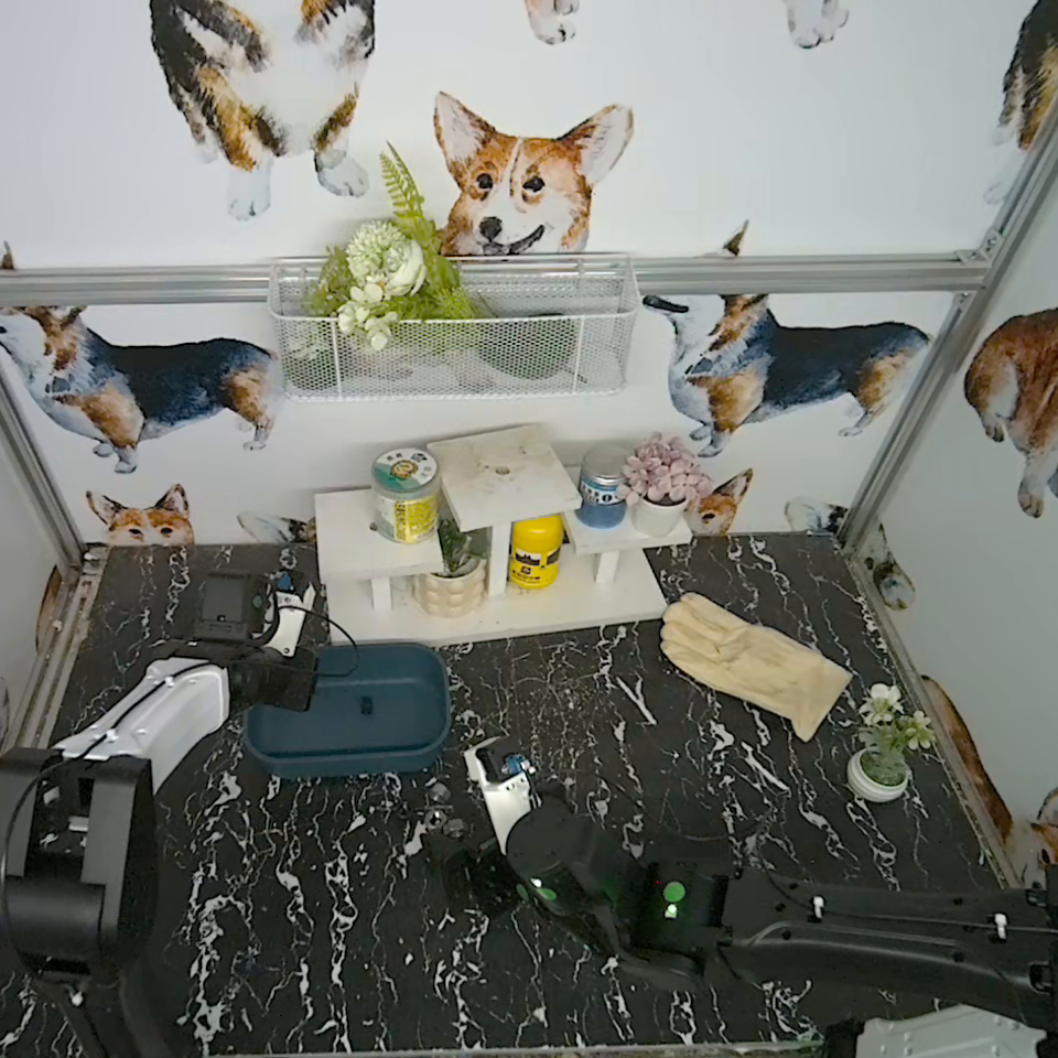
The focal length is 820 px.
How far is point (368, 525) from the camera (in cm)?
103.8
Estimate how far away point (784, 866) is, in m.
0.918
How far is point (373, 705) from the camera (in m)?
1.051
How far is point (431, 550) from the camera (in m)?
1.015
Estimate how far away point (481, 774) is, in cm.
68.8
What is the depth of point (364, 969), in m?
0.853
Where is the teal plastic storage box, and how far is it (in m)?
(386, 710), 1.054 m
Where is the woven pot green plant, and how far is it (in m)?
(457, 590), 1.081 m
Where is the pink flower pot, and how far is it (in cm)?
(659, 482), 94.6 cm
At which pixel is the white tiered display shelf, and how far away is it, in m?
(511, 546), 1.098 m
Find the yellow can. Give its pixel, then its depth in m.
(538, 542), 1.095 m
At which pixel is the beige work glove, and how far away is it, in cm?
(777, 675), 108.4 cm
